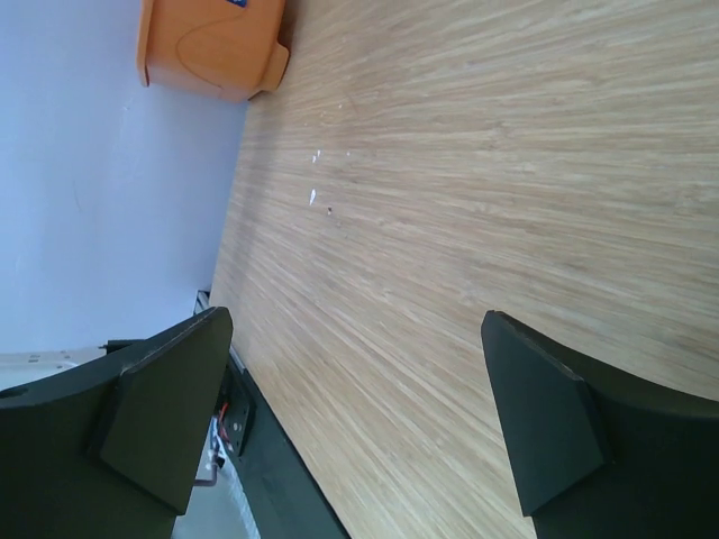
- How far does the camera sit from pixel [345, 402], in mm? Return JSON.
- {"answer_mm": 334}
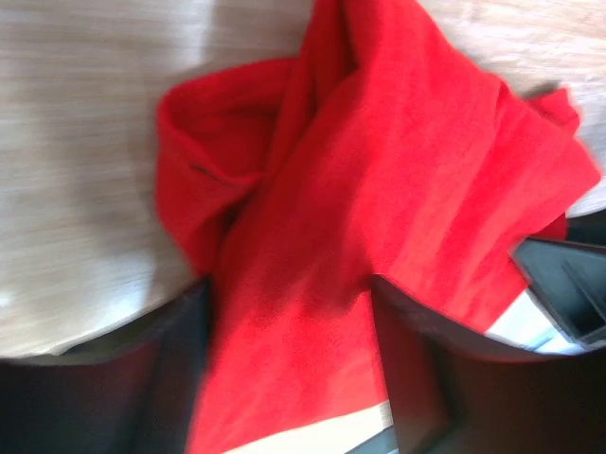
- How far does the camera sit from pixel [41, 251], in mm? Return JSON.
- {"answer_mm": 109}
